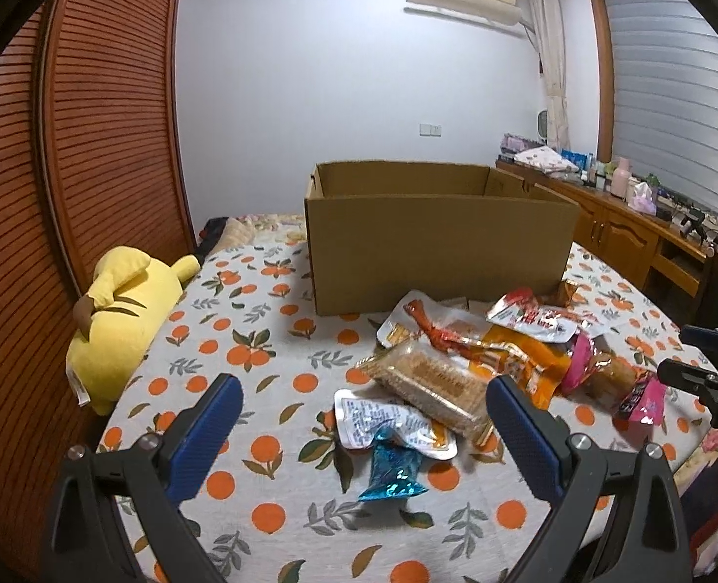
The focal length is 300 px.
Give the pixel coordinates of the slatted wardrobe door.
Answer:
(107,112)

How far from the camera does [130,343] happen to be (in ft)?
1.22

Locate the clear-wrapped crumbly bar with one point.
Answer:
(432,383)

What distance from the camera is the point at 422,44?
5.269 feet

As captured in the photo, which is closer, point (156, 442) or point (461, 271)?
point (156, 442)

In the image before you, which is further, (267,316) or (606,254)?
(606,254)

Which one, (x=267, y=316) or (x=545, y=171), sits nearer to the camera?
(x=267, y=316)

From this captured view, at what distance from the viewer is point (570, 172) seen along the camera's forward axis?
1484mm

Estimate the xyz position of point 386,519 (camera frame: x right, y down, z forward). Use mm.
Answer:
(15, 132, 138)

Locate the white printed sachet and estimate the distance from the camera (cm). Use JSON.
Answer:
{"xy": [382, 420], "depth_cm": 18.2}

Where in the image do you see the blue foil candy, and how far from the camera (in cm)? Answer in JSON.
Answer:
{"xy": [392, 466], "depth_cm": 15.3}

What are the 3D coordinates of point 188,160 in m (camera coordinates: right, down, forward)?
(-1.276, -0.976, 1.837)

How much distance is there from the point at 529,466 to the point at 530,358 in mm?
178

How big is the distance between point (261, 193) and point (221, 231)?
1.08 metres

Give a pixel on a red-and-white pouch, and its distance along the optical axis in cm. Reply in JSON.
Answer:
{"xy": [535, 319], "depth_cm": 25.3}

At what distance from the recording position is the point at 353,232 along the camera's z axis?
264 millimetres

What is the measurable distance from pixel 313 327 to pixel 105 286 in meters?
0.46

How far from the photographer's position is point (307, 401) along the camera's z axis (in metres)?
0.22

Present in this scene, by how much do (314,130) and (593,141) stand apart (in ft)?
6.51

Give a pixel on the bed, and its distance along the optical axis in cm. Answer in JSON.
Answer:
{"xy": [289, 481], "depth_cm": 16.0}

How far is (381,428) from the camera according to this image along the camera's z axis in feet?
0.58

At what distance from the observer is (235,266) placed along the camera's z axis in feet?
1.38

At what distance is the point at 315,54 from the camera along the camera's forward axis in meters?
1.59
